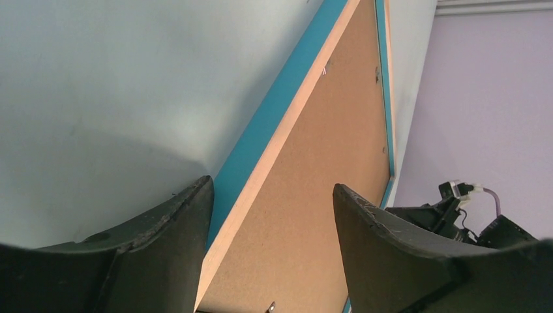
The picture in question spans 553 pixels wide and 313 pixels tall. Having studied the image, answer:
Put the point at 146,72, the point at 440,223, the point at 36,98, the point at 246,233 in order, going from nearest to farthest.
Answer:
the point at 36,98, the point at 146,72, the point at 246,233, the point at 440,223

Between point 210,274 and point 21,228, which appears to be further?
point 210,274

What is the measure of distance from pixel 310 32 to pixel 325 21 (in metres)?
0.015

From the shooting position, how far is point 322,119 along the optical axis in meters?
0.231

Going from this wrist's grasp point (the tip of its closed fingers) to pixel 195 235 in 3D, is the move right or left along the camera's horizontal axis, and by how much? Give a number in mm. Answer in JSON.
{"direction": "left", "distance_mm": 32}

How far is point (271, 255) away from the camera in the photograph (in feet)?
0.660

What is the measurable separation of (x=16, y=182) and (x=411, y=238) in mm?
115

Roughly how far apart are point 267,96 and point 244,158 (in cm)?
4.4

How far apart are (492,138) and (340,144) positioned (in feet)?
2.001

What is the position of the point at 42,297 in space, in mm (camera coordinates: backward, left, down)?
(-45, 38, 23)

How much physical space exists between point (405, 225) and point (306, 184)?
0.465 ft

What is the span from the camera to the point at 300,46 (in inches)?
7.51

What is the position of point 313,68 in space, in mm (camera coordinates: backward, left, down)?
(-184, -23, -59)

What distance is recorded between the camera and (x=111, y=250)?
60 millimetres

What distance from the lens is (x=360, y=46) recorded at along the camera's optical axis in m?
0.270

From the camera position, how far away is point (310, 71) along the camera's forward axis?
0.597 feet

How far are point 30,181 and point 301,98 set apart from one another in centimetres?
13.9

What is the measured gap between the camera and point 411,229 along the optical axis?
0.085 metres

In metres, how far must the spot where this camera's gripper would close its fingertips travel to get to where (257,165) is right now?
0.017

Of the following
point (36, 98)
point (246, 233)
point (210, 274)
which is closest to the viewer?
point (36, 98)

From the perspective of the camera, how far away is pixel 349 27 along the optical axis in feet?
0.773

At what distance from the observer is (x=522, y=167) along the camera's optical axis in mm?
652

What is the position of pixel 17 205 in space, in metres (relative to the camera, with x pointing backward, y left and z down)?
(-0.084, 0.079, 0.014)

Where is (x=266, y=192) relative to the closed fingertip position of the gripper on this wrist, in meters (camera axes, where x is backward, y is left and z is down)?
(-0.032, 0.006, 0.005)

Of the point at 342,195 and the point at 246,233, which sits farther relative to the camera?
the point at 246,233

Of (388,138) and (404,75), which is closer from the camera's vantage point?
(388,138)

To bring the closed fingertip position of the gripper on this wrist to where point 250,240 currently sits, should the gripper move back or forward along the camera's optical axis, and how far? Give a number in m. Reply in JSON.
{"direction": "forward", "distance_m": 0.026}
